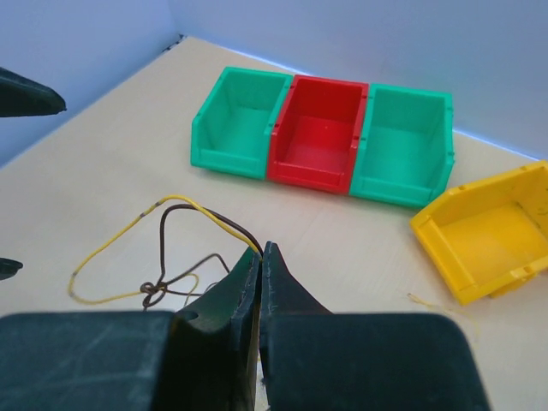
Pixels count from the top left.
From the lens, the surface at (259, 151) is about 556 mm away.
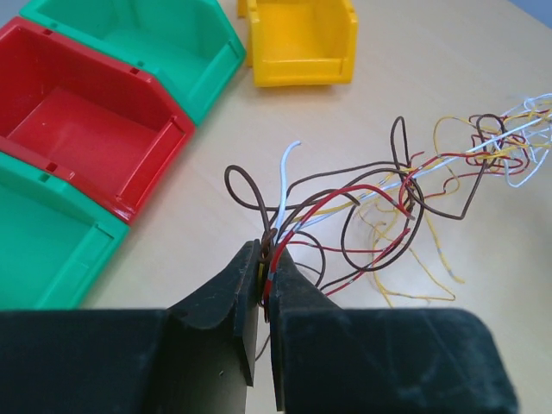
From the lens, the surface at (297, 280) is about 98 mm away.
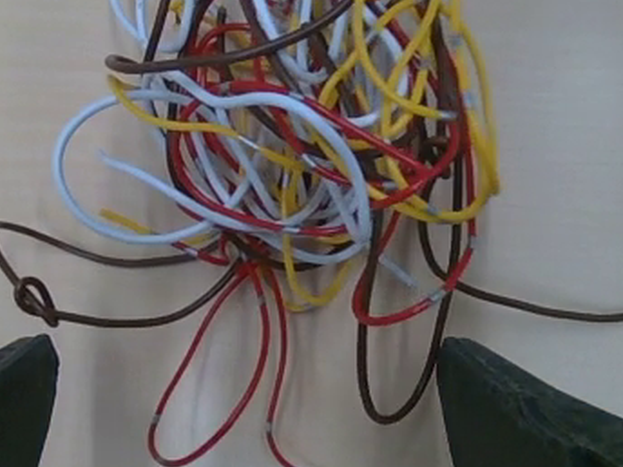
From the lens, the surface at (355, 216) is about 139 mm away.
